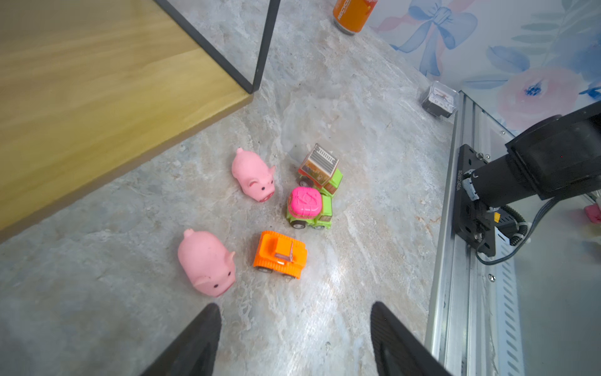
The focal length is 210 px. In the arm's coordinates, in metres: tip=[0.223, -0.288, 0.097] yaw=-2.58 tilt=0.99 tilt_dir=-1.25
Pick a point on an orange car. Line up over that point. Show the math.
Orange car: at (280, 255)
Spot straight below the gripper: (257, 313)
Offset right in the picture ≈ 0.010 m
Offset up in the picture ≈ 0.036 m
Picture right, in the arm's axes = (cos(yaw), sin(yaw)) = (cos(-2.58), sin(-2.58)) = (-0.846, -0.533)
Picture up, in the arm's axes = (-sin(yaw), cos(yaw)) = (0.533, -0.846)
Move = offset right × picture right + offset up × picture up = 0.010 × (-0.846, -0.533) + 0.036 × (0.533, -0.846) = (0.011, -0.036) m
Goal = tip + move = (0.223, -0.288) + (0.011, -0.036) = (0.234, -0.324) m
Distance to move = √(0.011² + (-0.036)²) = 0.038 m
Already lined up (within 0.02 m)? 0.038 ≥ 0.02, so no
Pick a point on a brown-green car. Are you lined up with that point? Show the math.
Brown-green car: at (320, 168)
Spot straight below the gripper: (257, 313)
Offset right in the picture ≈ 0.046 m
Offset up in the picture ≈ 0.115 m
Picture right, in the arm's axes = (cos(yaw), sin(yaw)) = (cos(-2.58), sin(-2.58)) = (-0.846, -0.533)
Picture up, in the arm's axes = (-sin(yaw), cos(yaw)) = (0.533, -0.846)
Move = offset right × picture right + offset up × picture up = 0.046 × (-0.846, -0.533) + 0.115 × (0.533, -0.846) = (0.022, -0.122) m
Goal = tip + move = (0.223, -0.288) + (0.022, -0.122) = (0.245, -0.410) m
Distance to move = √(0.022² + (-0.122)²) = 0.124 m
Lined up (within 0.02 m)? 0.124 ≥ 0.02, so no
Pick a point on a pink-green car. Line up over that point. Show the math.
Pink-green car: at (309, 208)
Spot straight below the gripper: (257, 313)
Offset right in the picture ≈ 0.034 m
Offset up in the picture ≈ 0.075 m
Picture right, in the arm's axes = (cos(yaw), sin(yaw)) = (cos(-2.58), sin(-2.58)) = (-0.846, -0.533)
Picture up, in the arm's axes = (-sin(yaw), cos(yaw)) = (0.533, -0.846)
Move = offset right × picture right + offset up × picture up = 0.034 × (-0.846, -0.533) + 0.075 × (0.533, -0.846) = (0.011, -0.082) m
Goal = tip + move = (0.223, -0.288) + (0.011, -0.082) = (0.234, -0.370) m
Distance to move = √(0.011² + (-0.082)²) = 0.083 m
Already lined up (within 0.02 m)? 0.083 ≥ 0.02, so no
